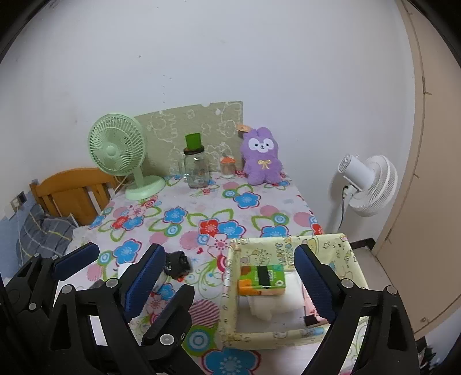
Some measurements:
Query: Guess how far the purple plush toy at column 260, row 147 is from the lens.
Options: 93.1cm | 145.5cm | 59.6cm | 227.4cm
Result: 59.6cm
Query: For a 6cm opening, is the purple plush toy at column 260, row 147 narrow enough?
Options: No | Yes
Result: No
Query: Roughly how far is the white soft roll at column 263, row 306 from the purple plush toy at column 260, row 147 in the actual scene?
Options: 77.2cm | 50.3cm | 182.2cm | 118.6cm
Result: 50.3cm
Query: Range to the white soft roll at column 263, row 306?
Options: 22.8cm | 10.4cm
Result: 22.8cm
